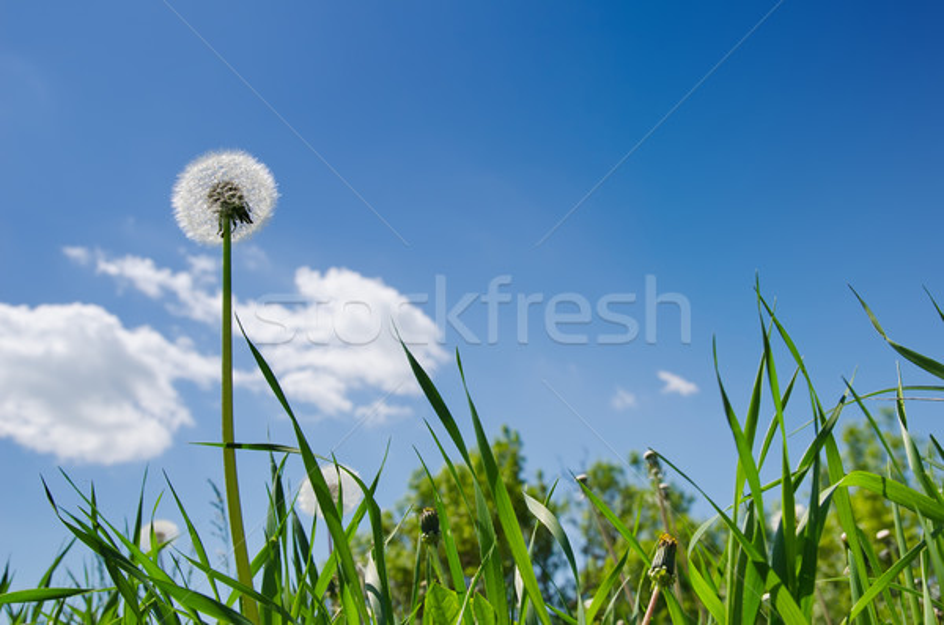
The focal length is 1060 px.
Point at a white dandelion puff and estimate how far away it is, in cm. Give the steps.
Position in the image: (224, 197)
Edges: (173, 213), (274, 181)
Size in pixels = sqrt((274 - 173)**2 + (213 - 181)**2) = 106 px
Real size ~ 4.8 cm
Distance from the camera = focal length * real size / size in pixels = 1060 * 4.8 / 106 = 48.0 cm
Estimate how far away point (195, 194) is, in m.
0.49
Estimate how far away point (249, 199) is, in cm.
47.6
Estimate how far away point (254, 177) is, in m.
0.48
